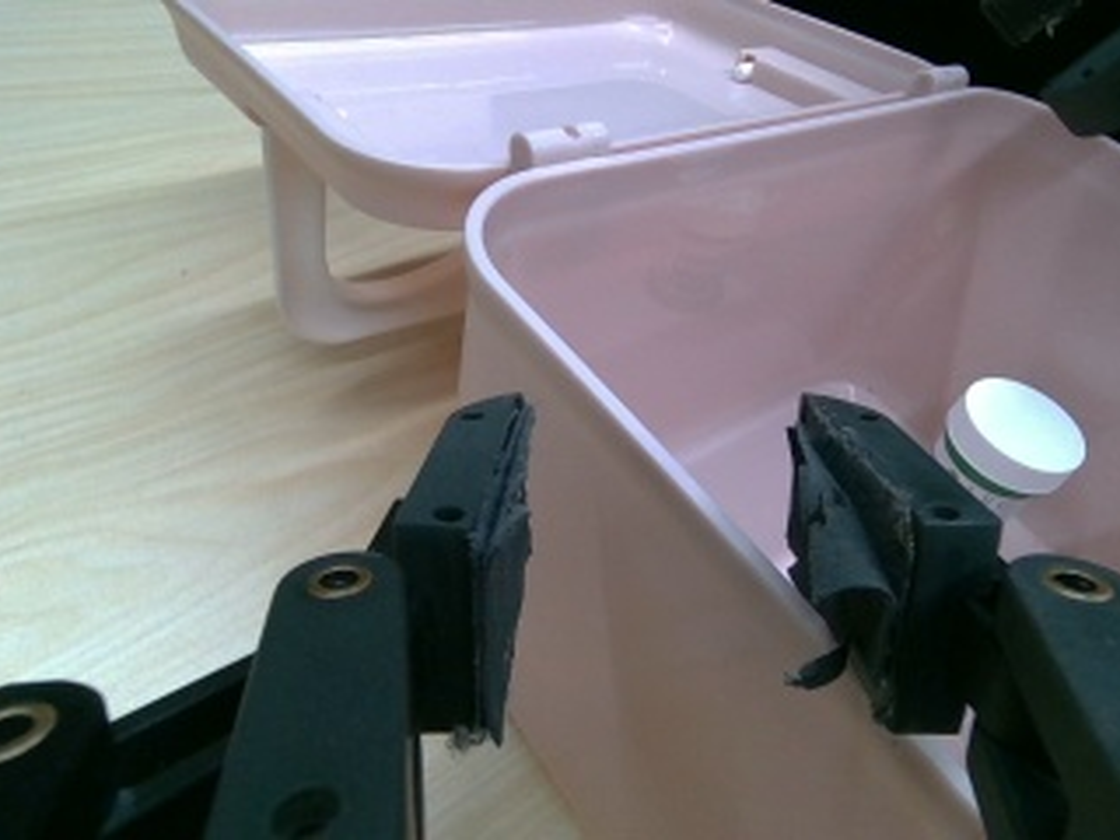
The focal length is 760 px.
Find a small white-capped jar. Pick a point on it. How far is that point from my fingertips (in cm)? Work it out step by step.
Where the fingertips would meet: pixel (663, 470), depth: about 11.4 cm
Small white-capped jar: pixel (1013, 449), depth: about 23.8 cm
Forward = object depth - fingertip depth = 23.8 - 11.4 = 12.4 cm
Right of the fingertips: about 12.1 cm
Down from the fingertips: about 0.2 cm
Total distance = sqrt(forward^2 + right^2 + down^2) = sqrt(12.4^2 + 12.1^2 + 0.2^2) = 17.3 cm
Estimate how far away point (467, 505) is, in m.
0.08
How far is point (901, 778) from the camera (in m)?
0.08
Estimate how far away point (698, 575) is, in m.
0.09
